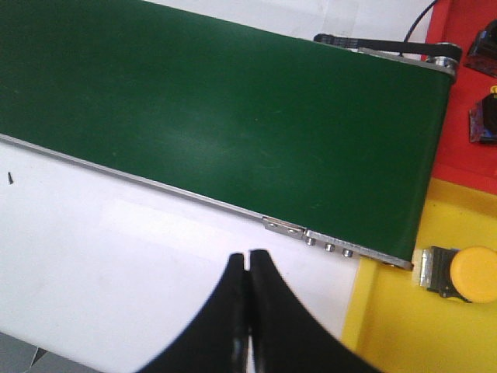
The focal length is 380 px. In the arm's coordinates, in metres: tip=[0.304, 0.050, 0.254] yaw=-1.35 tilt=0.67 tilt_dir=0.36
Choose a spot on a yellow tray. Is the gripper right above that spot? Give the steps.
Yellow tray: pixel (406, 329)
Spot straight below the gripper: (279, 289)
Error right in the image ≈ 0.100 m
Error up in the image ≈ -0.034 m
Image right, in the arm's axes = (cos(yaw), sin(yaw)) = (cos(-1.35), sin(-1.35)) = (0.219, -0.976)
Image up, in the arm's axes = (-sin(yaw), cos(yaw)) = (0.976, 0.219)
Move = error right × image right + error up × image up = 0.100 × (0.219, -0.976) + (-0.034) × (0.976, 0.219) = (-0.011, -0.105) m
Goal = tip + move = (0.304, 0.050) + (-0.011, -0.105) = (0.293, -0.055) m
Distance to move = √((-0.011)² + (-0.105)²) = 0.106 m
Lined up (within 0.02 m)? 0.106 ≥ 0.02, so no
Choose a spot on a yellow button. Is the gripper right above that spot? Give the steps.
Yellow button: pixel (474, 266)
Spot straight below the gripper: (279, 289)
Error right in the image ≈ 0.131 m
Error up in the image ≈ 0.012 m
Image right, in the arm's axes = (cos(yaw), sin(yaw)) = (cos(-1.35), sin(-1.35)) = (0.219, -0.976)
Image up, in the arm's axes = (-sin(yaw), cos(yaw)) = (0.976, 0.219)
Move = error right × image right + error up × image up = 0.131 × (0.219, -0.976) + 0.012 × (0.976, 0.219) = (0.040, -0.125) m
Goal = tip + move = (0.304, 0.050) + (0.040, -0.125) = (0.344, -0.075) m
Distance to move = √(0.040² + (-0.125)²) = 0.131 m
Lined up (within 0.02 m)? 0.131 ≥ 0.02, so no
